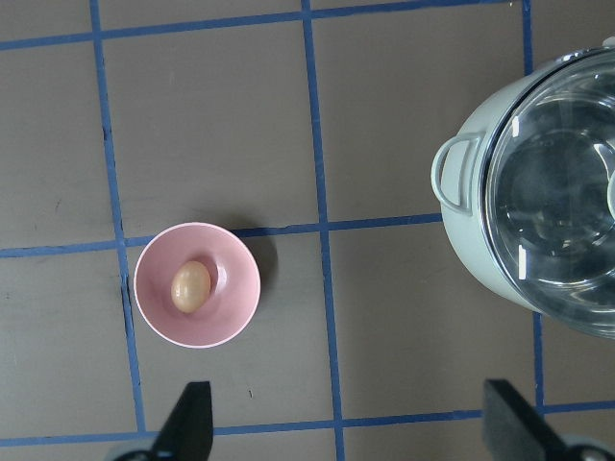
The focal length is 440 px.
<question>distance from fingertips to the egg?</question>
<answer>My estimate: 14.2 inches.</answer>
